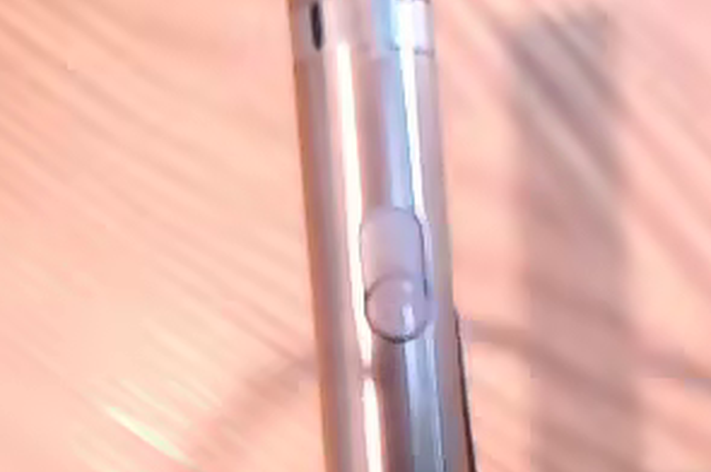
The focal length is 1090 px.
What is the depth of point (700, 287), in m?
0.178
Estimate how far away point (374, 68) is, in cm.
12.5
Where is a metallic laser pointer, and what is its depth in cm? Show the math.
Pixel: (369, 242)
Edge pixels: (318, 370), (460, 359)
Size in the image = √((460 − 318)² + (370 − 359)²) = 142 px
Real size ≈ 1.7 cm
Distance from the camera = focal length × real size ÷ size in the image = 1090 × 1.7 ÷ 142 = 13.0 cm
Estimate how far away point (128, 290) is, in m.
0.188
